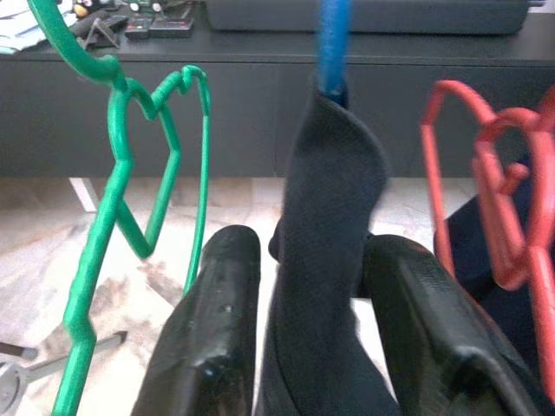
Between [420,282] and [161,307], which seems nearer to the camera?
[420,282]

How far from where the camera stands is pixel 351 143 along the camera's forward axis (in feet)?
0.271

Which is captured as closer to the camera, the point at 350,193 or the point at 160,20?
the point at 350,193

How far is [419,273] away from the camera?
0.241 ft

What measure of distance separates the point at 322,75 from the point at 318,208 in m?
0.031

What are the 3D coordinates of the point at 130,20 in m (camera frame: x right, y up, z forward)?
(-0.368, 0.461, 0.858)

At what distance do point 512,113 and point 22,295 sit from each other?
43.33 inches

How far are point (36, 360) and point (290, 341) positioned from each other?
0.930 m

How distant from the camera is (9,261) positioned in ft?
3.205

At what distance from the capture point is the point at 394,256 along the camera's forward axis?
0.270 feet

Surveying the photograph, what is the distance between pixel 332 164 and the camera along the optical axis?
8.4 cm

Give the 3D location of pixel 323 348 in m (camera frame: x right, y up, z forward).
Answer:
(0.012, -0.039, 0.098)

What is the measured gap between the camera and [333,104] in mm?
82

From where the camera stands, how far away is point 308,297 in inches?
3.66

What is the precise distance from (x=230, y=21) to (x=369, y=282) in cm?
85.8

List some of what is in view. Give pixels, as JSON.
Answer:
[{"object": "red hanger", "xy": [486, 165]}]

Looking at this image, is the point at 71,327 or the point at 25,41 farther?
the point at 25,41

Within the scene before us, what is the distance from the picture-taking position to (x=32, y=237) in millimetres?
1042
